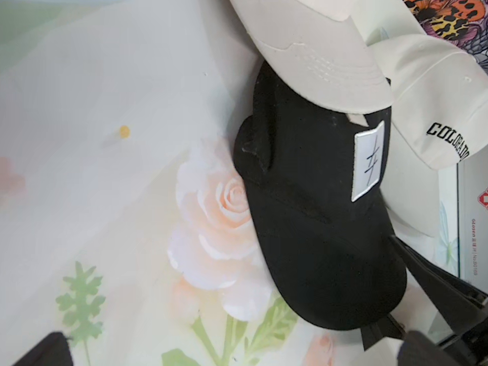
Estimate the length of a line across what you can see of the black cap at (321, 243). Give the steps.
Physical size ≈ 16.3 cm
Opposite edges: (308, 101), (330, 328)
Apparent size = √((330 - 308)² + (328 - 101)²) = 228 px
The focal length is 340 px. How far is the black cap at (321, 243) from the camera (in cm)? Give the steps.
Distance = focal length × physical size / apparent size = 340 × 16.3 / 228 = 24.3 cm
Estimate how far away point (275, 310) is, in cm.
24.7
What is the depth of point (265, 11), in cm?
22.8
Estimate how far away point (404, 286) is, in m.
0.309
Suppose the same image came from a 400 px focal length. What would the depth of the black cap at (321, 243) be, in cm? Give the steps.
Distance = focal length × physical size / apparent size = 400 × 16.3 / 228 = 28.6 cm
